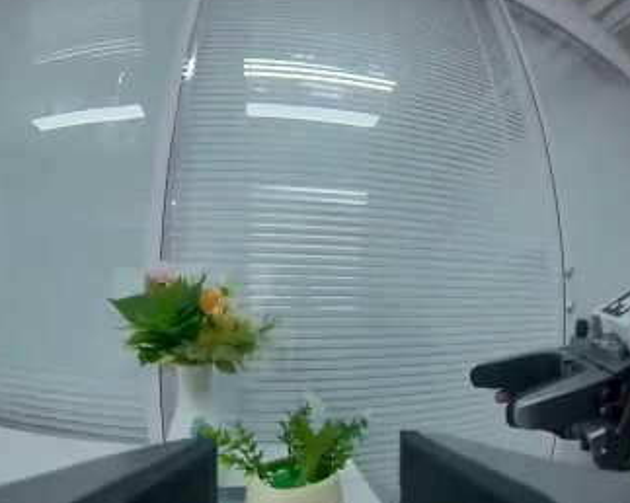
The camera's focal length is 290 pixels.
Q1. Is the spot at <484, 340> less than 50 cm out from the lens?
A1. No

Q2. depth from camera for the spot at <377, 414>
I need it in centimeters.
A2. Maybe 59 cm.

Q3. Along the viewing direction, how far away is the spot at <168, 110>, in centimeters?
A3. Looks like 61 cm.

